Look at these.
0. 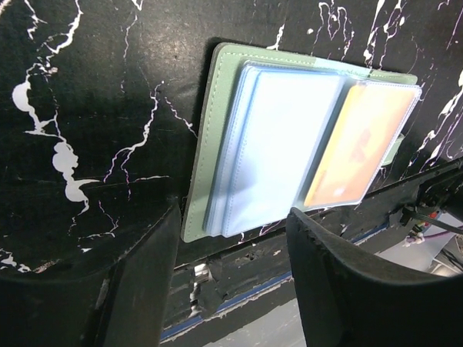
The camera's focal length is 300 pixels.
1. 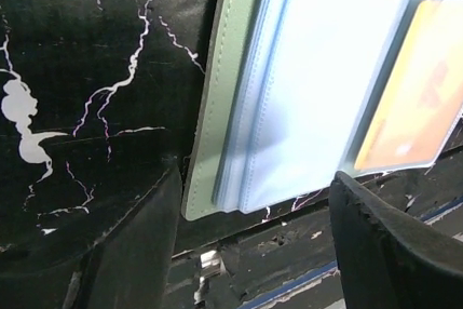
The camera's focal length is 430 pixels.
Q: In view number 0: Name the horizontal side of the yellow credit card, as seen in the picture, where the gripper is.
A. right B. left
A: B. left
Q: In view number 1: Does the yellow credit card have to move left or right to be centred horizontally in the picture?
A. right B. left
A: B. left
